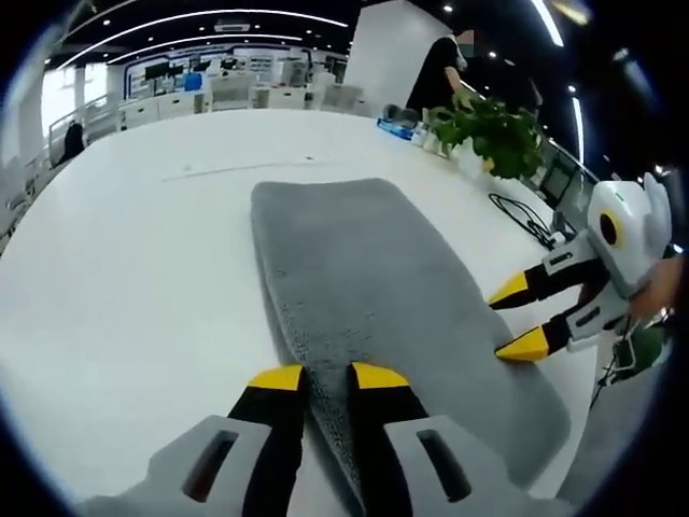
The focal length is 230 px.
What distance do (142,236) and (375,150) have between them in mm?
499

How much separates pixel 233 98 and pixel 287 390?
2616mm

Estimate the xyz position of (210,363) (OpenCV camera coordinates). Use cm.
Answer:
(-7.6, 6.1, 11.4)

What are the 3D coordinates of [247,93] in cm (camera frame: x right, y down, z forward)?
(-93.3, -176.9, 176.0)

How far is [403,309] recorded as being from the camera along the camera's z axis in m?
0.157

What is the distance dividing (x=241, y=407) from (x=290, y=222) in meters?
0.161

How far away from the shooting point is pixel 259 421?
61 millimetres

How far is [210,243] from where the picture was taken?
18.0 centimetres

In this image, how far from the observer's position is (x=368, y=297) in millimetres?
158

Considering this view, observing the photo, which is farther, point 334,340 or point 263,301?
point 263,301

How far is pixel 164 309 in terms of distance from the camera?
0.416 feet

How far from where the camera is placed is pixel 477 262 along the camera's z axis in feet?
0.825

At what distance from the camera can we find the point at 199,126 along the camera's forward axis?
0.461 meters

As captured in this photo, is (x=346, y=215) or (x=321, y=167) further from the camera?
(x=321, y=167)

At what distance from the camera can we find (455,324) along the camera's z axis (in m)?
0.156

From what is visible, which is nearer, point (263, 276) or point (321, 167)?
point (263, 276)

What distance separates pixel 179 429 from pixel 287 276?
12.7 cm

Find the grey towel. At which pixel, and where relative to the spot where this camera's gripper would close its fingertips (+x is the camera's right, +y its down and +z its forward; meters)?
(376, 290), offset (0.031, -0.031, 0.040)

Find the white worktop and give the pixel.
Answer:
(130, 269)
